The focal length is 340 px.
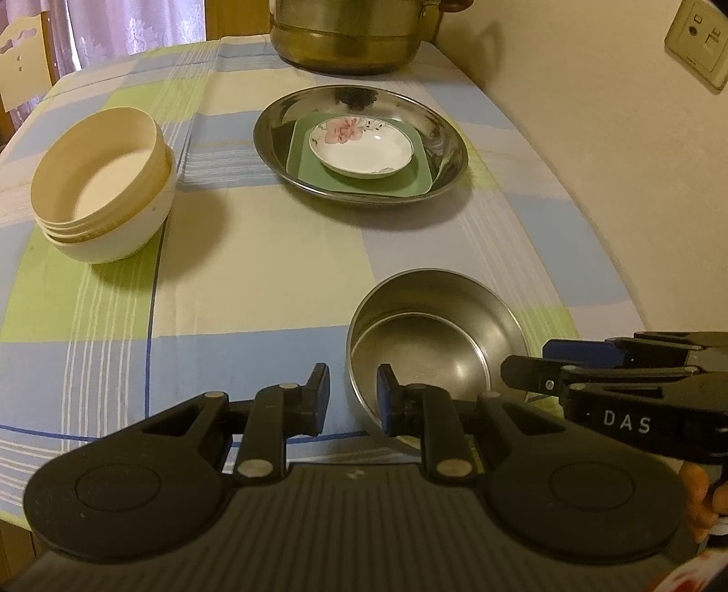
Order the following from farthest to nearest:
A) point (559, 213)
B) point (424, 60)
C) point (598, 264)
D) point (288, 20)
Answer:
point (424, 60) → point (288, 20) → point (559, 213) → point (598, 264)

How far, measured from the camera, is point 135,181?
0.180 metres

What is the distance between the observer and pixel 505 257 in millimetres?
294

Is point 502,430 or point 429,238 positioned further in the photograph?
point 429,238

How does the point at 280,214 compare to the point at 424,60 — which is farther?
the point at 424,60

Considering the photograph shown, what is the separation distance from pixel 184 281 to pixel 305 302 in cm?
9.7

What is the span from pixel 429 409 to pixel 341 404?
127mm

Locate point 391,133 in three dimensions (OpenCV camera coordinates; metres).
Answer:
(0.039, -0.167, 0.338)

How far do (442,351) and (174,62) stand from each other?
645 millimetres

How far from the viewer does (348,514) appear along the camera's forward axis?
0.048m

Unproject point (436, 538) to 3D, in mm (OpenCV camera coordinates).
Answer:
(13, 39, 42)

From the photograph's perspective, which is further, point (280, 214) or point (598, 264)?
point (598, 264)

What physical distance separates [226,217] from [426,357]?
0.200 metres

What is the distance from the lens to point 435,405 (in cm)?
9.1

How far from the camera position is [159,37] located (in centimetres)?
102.2

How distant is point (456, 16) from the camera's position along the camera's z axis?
524 millimetres

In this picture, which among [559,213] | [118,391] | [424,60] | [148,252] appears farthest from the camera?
[424,60]

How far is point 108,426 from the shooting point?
17.2 cm

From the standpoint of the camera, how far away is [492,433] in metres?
0.076

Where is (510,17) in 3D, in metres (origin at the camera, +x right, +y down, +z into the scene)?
(0.260, -0.453, 0.386)

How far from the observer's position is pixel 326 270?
0.854ft

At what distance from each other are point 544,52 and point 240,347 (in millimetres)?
542

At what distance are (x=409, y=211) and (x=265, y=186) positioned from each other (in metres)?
0.137
